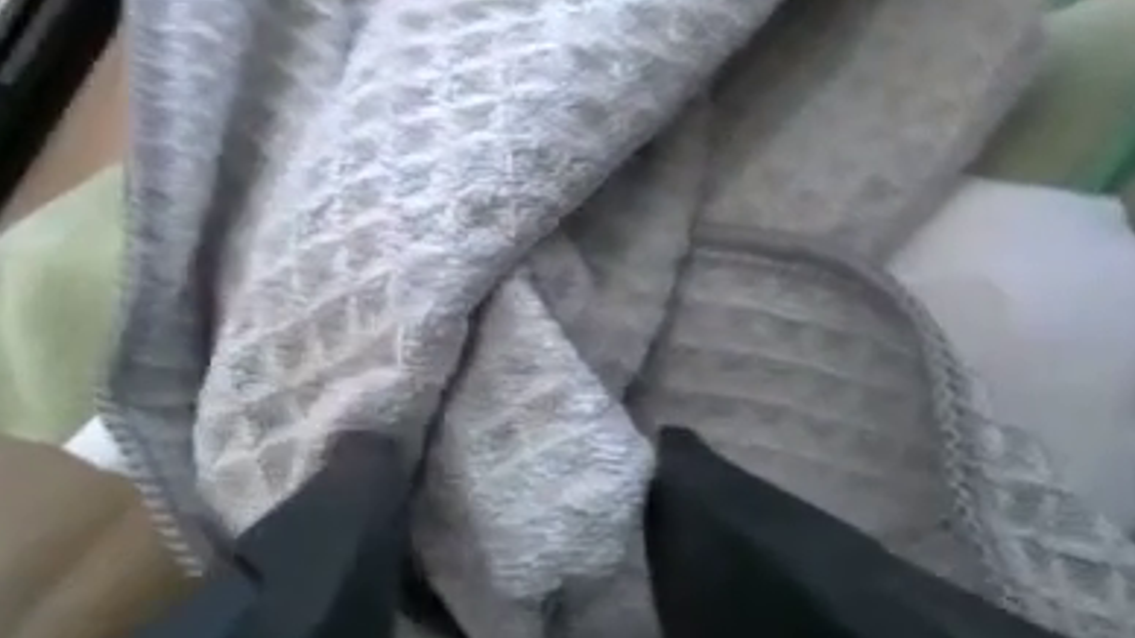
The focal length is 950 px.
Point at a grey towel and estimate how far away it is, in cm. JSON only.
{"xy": [560, 118], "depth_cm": 11.9}
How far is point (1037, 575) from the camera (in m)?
0.11
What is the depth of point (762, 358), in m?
0.14
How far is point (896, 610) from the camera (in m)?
0.06
